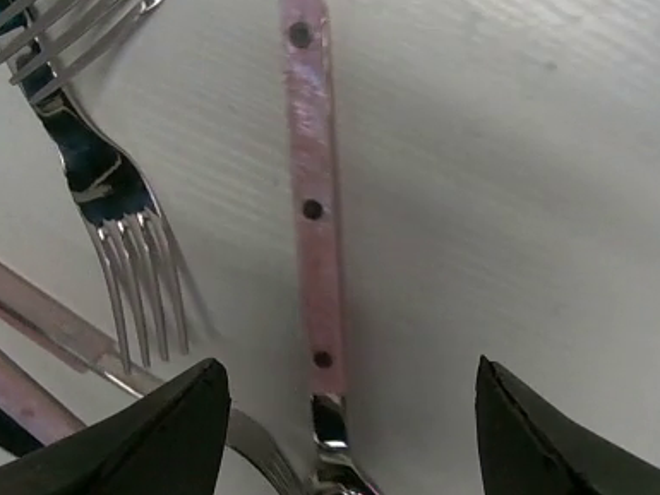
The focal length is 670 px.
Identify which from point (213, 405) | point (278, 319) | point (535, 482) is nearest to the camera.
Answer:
point (535, 482)

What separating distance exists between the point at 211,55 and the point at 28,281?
0.094 metres

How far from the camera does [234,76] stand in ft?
0.630

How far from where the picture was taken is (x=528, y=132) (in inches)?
7.29

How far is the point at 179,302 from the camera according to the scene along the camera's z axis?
0.703 feet

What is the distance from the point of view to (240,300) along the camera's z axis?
21.1 centimetres

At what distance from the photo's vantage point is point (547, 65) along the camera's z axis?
18.0cm

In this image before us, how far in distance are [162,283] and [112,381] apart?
0.041m

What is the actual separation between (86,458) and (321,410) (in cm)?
12.9

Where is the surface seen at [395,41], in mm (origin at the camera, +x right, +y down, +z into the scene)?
(18, -55, 183)

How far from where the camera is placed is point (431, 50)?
183 mm

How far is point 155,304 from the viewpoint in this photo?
0.707ft

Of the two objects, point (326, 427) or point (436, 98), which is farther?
point (326, 427)

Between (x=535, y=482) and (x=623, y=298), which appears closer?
(x=535, y=482)

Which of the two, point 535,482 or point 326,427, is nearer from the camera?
point 535,482

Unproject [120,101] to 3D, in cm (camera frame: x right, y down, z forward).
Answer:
(-5.9, -4.1, 19.8)

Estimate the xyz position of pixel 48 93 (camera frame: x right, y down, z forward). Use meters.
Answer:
(-0.079, -0.043, 0.199)

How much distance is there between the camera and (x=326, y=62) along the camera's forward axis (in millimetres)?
187

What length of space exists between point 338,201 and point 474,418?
84 mm

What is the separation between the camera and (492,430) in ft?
0.404

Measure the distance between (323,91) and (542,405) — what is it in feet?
0.364

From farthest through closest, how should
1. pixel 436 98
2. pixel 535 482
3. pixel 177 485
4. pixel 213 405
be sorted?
pixel 436 98
pixel 213 405
pixel 177 485
pixel 535 482

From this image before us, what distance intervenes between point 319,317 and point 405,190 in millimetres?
47
